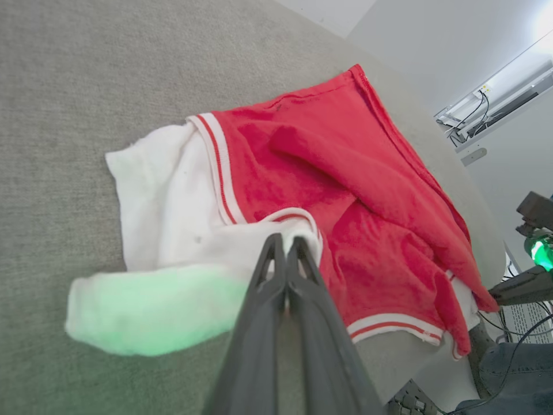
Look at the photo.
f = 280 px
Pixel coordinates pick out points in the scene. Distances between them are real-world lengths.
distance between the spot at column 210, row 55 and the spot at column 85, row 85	94 millimeters
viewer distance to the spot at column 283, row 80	253 millimeters
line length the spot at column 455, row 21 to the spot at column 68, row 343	1088 millimeters
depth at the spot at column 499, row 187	1161 millimeters
